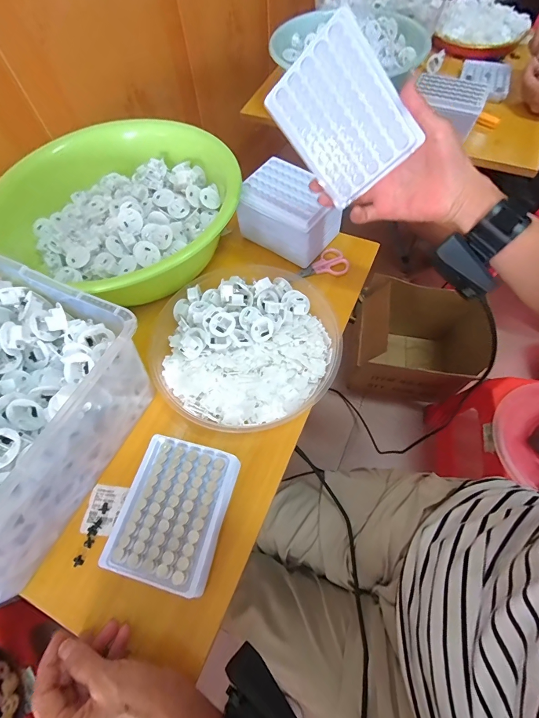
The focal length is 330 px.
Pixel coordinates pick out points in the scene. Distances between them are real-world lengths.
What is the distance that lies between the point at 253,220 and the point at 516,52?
831mm

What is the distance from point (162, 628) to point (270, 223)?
1.630 ft

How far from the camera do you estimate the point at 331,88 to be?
0.303 meters

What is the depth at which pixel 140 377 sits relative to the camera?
1.229ft

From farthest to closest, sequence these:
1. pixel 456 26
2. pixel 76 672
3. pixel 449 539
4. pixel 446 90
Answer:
pixel 456 26 > pixel 446 90 > pixel 449 539 > pixel 76 672

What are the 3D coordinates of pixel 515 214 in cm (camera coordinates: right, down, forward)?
(23.8, -14.0, 32.1)

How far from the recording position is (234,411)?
0.375m

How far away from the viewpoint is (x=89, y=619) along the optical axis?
1.091ft

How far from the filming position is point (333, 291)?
48.5 centimetres

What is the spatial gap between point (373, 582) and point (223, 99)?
1377 millimetres

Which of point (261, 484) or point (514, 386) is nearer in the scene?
point (261, 484)

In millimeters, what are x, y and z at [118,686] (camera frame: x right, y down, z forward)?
(-113, 245, 248)

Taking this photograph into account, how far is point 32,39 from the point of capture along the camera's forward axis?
51.5 centimetres

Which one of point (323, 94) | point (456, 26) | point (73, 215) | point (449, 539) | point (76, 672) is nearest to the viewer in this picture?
point (76, 672)

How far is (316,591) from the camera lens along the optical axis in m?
0.444

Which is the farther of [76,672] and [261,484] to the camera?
[261,484]

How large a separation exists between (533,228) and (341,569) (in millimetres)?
448

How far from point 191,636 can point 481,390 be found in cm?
63.4

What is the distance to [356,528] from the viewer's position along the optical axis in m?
0.432

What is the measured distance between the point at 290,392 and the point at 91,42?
737 millimetres

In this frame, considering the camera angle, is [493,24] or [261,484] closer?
[261,484]

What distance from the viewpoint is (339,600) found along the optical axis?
42.6 cm

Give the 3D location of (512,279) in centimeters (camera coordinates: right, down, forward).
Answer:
(24.4, -8.0, 33.4)
